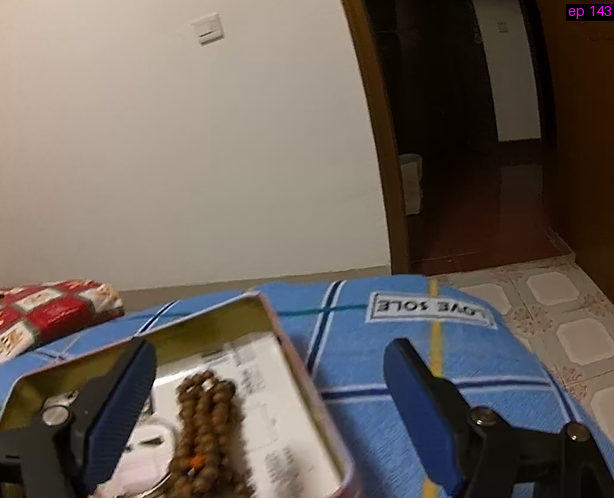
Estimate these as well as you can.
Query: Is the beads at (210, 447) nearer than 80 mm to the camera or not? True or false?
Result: False
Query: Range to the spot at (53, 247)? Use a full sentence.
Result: The distance between the lens and the spot at (53, 247) is 1439 mm.
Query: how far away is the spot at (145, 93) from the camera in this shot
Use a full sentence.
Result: The spot at (145, 93) appears at a camera distance of 1091 mm.
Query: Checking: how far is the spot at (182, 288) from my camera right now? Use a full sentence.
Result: From the lens, the spot at (182, 288) is about 1453 mm away.
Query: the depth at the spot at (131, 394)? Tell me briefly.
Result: The spot at (131, 394) sits 84 mm from the camera.
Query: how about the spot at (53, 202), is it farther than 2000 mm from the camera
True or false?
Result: False
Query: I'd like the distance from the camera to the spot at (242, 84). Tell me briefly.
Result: The camera depth at the spot at (242, 84) is 1060 mm.
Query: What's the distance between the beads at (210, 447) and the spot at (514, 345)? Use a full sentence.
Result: The distance separating the beads at (210, 447) and the spot at (514, 345) is roughly 184 mm.
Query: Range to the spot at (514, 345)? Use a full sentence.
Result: From the viewpoint of this photo, the spot at (514, 345) is 195 mm away.
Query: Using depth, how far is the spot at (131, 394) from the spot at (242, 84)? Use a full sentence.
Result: Going straight from the spot at (131, 394) to the spot at (242, 84) covers 1139 mm.
